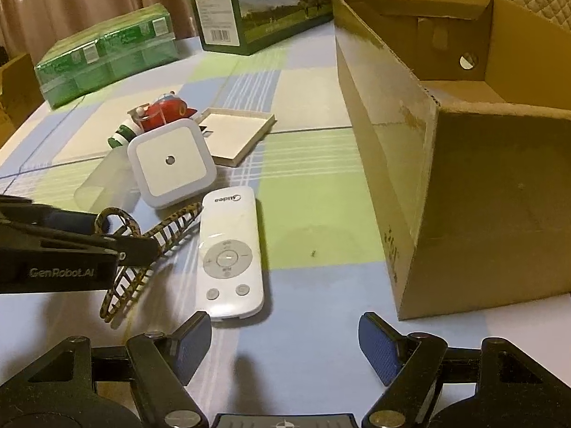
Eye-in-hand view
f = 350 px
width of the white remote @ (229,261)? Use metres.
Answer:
About 0.041 m, judging by the image.
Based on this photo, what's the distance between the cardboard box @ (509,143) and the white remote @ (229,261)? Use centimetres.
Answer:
Looks like 16.7 cm.
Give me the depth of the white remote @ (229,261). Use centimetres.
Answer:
21.5 cm or so.
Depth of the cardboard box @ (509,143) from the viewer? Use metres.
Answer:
0.101 m from the camera.
